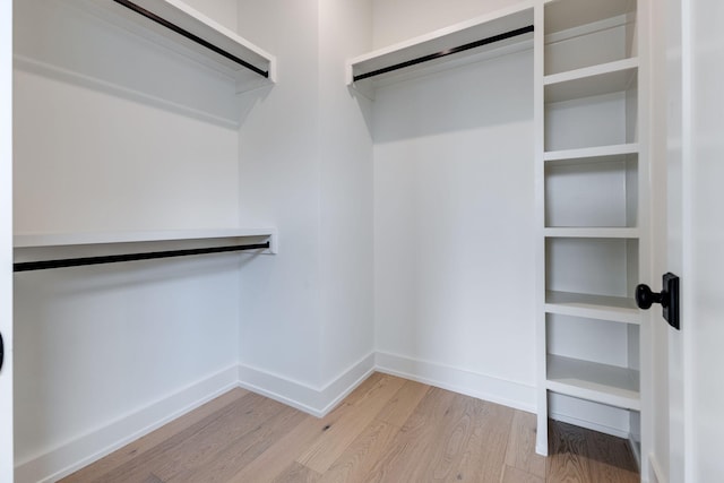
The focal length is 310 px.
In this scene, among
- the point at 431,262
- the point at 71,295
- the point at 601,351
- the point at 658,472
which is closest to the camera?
the point at 658,472

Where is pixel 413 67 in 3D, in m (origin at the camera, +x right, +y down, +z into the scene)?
(0.33, -1.10, 1.98)

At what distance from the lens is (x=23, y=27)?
1175 millimetres

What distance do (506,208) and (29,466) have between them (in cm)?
241

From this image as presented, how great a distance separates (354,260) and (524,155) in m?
1.15

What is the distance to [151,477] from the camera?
1293 millimetres

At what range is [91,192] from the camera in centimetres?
137

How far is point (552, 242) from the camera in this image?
1.67 m

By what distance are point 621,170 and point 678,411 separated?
132 cm

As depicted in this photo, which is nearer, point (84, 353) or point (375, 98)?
point (84, 353)

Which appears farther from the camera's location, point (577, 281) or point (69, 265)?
point (577, 281)

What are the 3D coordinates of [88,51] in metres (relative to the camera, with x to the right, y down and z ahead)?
(-1.18, -0.82, 1.35)

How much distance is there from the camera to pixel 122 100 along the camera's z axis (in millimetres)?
1465

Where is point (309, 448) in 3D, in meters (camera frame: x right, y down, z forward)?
(-0.25, 0.97, 1.47)

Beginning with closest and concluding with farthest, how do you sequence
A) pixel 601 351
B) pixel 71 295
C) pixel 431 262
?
1. pixel 71 295
2. pixel 601 351
3. pixel 431 262

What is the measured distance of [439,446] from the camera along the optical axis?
1.48 metres

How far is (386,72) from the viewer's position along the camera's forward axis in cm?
187

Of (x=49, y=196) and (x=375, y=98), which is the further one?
(x=375, y=98)

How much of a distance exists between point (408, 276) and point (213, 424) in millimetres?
1394

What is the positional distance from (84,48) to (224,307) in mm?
1423

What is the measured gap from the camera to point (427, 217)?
203 centimetres

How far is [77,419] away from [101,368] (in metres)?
0.21

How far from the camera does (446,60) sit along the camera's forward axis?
1881 millimetres
